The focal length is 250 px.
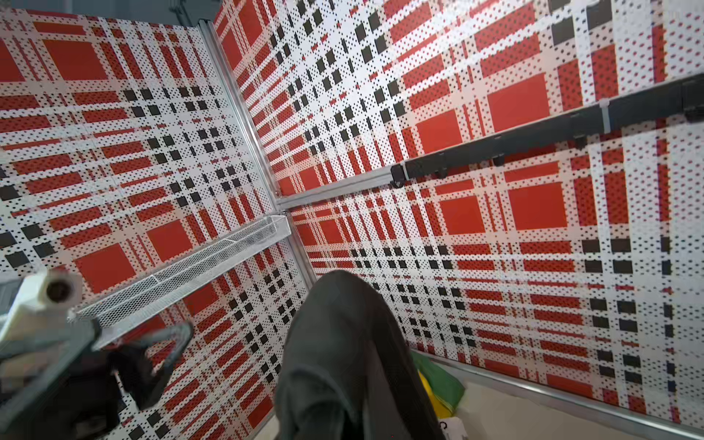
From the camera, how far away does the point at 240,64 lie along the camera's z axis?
65.9 centimetres

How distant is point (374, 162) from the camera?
52.2 centimetres

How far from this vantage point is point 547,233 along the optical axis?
39.2 cm

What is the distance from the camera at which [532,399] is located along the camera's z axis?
18.01 inches

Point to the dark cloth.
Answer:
[343, 362]

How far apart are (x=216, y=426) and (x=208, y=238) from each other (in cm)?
43.5

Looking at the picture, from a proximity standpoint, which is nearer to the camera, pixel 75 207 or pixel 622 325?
pixel 622 325

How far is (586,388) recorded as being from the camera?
454 millimetres

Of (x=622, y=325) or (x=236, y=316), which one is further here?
(x=236, y=316)

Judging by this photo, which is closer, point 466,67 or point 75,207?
point 466,67

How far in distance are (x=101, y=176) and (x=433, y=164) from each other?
2.144 feet

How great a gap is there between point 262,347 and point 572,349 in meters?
0.726

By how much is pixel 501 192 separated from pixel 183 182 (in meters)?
0.695

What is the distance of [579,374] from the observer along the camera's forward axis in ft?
1.496

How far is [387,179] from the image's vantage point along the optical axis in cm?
48.2

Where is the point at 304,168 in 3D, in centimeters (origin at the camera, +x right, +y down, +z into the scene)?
(-13.7, -11.6, 66.5)

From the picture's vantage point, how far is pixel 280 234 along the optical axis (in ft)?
2.186

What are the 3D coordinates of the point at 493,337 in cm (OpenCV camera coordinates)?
(30.1, 25.2, 53.7)
